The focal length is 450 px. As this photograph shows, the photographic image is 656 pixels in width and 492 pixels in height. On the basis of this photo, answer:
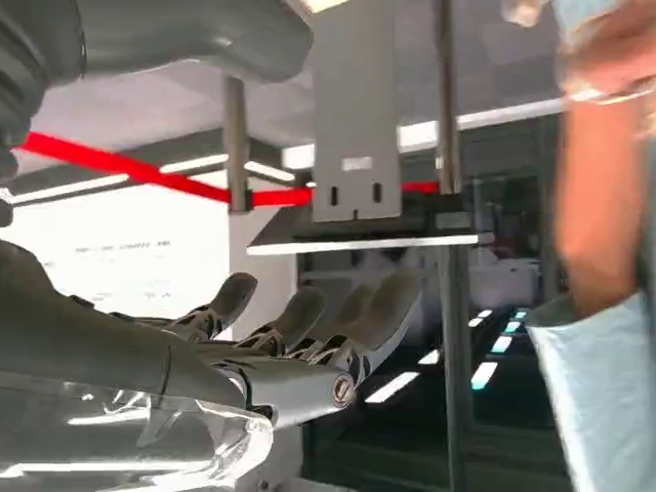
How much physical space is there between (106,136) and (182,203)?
760mm

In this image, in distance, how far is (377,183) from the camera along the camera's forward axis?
104.1cm

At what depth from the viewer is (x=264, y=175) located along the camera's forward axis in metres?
3.75

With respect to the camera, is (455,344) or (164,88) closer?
(164,88)

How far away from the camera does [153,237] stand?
3.48 m

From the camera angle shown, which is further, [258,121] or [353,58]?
[258,121]

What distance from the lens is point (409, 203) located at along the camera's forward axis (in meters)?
1.11

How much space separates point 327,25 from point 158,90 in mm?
1779

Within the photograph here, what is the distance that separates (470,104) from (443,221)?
7.683ft

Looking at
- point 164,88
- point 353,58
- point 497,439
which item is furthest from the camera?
point 497,439

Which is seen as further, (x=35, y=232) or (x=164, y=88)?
(x=35, y=232)

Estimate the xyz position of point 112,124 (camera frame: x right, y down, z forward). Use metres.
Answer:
(-1.509, -0.850, 3.032)

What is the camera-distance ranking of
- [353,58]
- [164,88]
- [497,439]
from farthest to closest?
[497,439]
[164,88]
[353,58]

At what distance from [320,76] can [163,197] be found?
266.3 centimetres

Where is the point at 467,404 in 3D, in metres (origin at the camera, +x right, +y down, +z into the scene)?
(1.068, 1.214, 3.417)

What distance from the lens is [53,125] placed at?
2997 mm

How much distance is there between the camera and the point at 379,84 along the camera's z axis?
1.07m

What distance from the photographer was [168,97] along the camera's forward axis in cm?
265.1

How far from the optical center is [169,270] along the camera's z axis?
3.40 meters

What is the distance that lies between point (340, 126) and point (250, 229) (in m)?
2.46

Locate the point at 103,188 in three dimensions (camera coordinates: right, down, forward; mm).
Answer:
(-1944, -500, 3742)

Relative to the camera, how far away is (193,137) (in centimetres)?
333.6

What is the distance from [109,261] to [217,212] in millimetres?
1212
